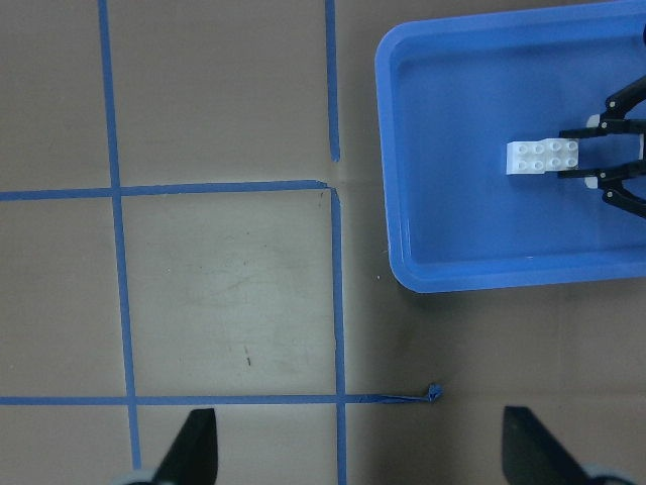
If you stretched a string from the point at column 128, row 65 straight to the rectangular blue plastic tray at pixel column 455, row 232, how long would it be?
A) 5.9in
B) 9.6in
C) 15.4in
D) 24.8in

C

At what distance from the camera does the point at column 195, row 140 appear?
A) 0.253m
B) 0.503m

B

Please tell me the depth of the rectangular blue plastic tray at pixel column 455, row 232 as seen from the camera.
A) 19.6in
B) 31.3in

A

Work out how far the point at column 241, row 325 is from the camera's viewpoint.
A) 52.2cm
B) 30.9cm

A

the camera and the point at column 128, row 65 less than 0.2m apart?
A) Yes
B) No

B

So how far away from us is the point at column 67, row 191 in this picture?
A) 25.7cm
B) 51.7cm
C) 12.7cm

B

